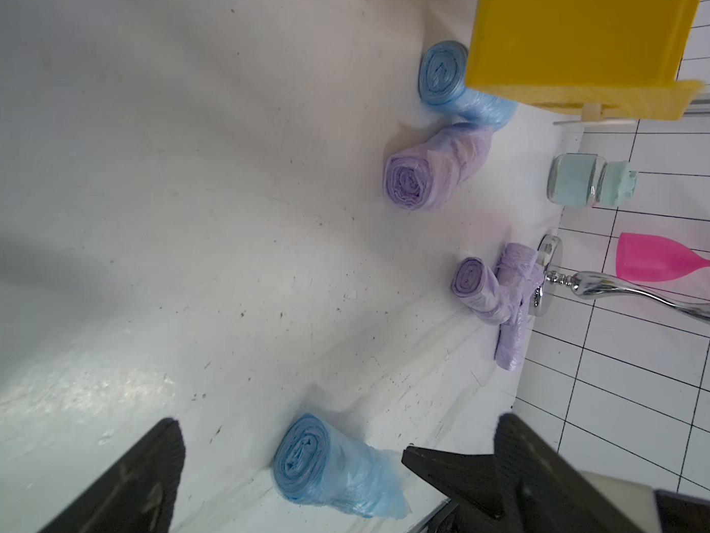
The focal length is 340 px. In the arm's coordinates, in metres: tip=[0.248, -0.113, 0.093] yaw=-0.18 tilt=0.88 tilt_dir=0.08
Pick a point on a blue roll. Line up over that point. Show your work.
Blue roll: at (329, 470)
Where the gripper would land: (188, 329)
Error right in the picture ≈ 0.051 m
Error up in the picture ≈ -0.088 m
Picture right, in the arm's axes = (cos(yaw), sin(yaw)) = (cos(-0.18), sin(-0.18)) = (0.984, -0.179)
Picture up, in the arm's axes = (-sin(yaw), cos(yaw)) = (0.179, 0.984)
Move = error right × picture right + error up × picture up = 0.051 × (0.984, -0.179) + (-0.088) × (0.179, 0.984) = (0.034, -0.096) m
Goal = tip + move = (0.248, -0.113) + (0.034, -0.096) = (0.282, -0.209) m
Distance to move = √(0.034² + (-0.096)²) = 0.102 m
Lined up already (within 0.02 m)? 0.102 ≥ 0.02, so no
